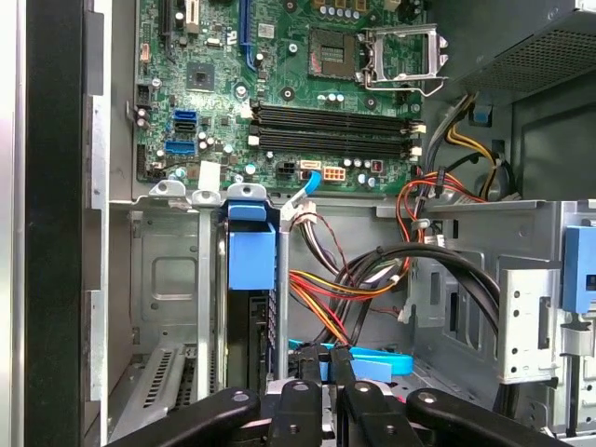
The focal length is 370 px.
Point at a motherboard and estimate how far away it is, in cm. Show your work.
Pixel: (249, 88)
Opposite edges: (135, 92), (421, 97)
Size in the image = √((421 − 135)² + (97 − 92)²) = 286 px
True size ≈ 24.4 cm
Depth = focal length × true size / size in the image = 370 × 24.4 / 286 = 31.6 cm
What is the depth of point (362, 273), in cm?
29.0
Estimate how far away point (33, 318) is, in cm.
13.5
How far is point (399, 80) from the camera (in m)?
0.318
